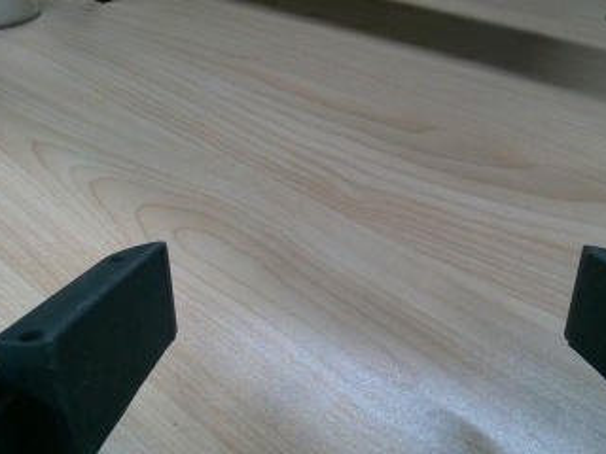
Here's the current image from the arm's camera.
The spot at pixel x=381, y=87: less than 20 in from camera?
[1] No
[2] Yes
[2] Yes
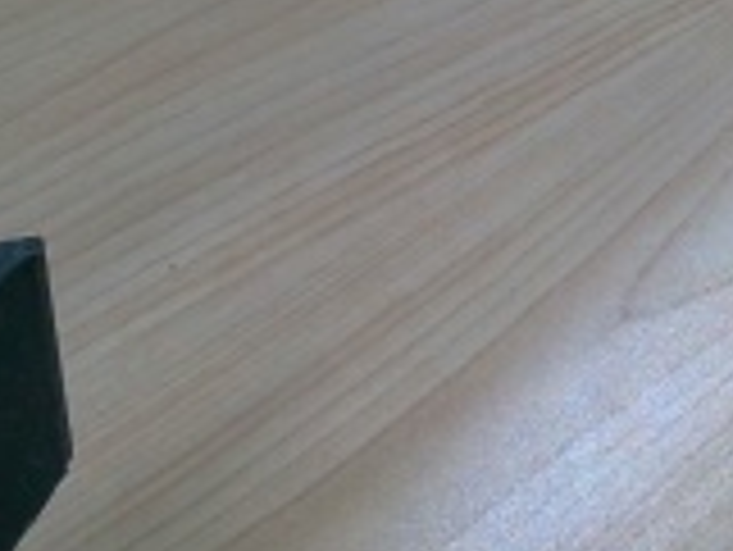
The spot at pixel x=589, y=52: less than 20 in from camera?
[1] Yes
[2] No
[1] Yes
